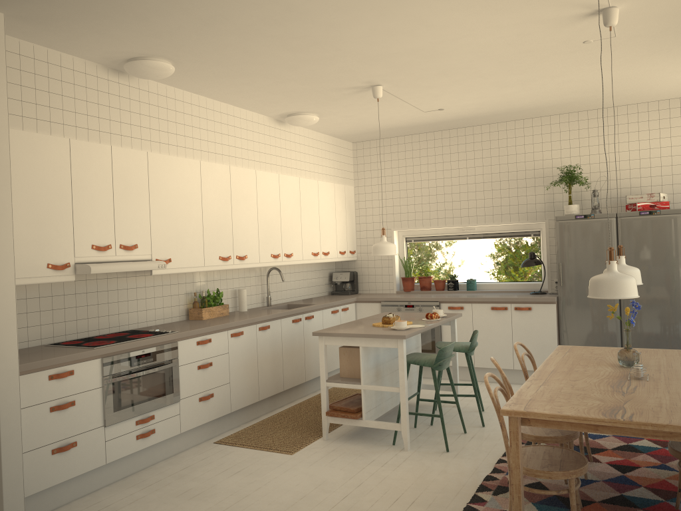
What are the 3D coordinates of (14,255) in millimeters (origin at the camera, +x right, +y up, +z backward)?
(-1825, -22, -3299)

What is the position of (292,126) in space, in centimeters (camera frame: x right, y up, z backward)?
(-53, 136, -643)

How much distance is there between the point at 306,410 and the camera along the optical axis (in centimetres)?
558

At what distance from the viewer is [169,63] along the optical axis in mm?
4208

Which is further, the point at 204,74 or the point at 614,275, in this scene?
the point at 204,74

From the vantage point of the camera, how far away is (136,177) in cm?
446

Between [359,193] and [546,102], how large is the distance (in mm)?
2638

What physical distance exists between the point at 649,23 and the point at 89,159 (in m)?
3.86

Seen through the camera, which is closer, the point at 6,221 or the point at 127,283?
the point at 6,221

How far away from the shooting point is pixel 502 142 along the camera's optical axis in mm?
6787

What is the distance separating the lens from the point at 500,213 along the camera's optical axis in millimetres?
6815

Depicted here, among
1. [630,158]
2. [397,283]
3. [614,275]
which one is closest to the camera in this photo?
[614,275]

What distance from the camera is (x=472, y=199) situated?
6.97 m

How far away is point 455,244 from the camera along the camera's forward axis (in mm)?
7258

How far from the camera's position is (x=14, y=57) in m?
3.65

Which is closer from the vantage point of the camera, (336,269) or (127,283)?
(127,283)

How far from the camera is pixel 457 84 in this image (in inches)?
202

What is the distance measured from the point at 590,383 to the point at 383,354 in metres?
2.06

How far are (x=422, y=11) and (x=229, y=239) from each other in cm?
275

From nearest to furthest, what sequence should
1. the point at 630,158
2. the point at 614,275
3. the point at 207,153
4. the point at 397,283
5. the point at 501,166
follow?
the point at 614,275, the point at 207,153, the point at 630,158, the point at 501,166, the point at 397,283

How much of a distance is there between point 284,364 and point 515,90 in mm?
3369

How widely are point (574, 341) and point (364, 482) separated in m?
3.15

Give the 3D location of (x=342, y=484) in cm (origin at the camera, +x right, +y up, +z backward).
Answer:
(1, -150, -378)
